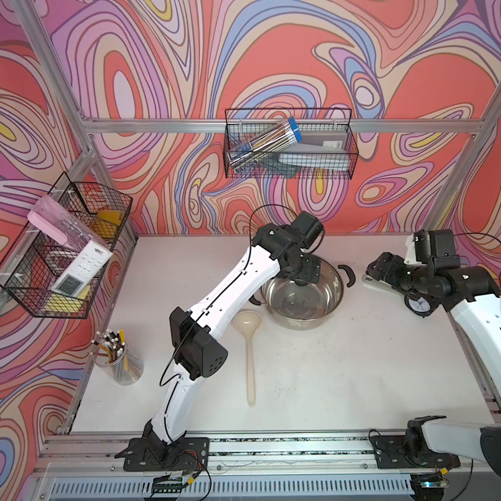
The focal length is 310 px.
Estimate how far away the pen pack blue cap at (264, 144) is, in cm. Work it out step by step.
Real size ≈ 20.2 cm
Endpoints: (229, 160), (299, 127)
Size in pixels = √((299 − 229)² + (160 − 127)²) = 77 px
Distance from the camera = focal length × real size / size in pixels = 310 × 20.2 / 77 = 81.3 cm
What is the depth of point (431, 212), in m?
1.20
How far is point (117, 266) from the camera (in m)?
1.16
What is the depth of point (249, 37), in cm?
77.3
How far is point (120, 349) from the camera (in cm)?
74.9
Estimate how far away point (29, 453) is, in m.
0.72
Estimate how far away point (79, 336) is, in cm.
89.9
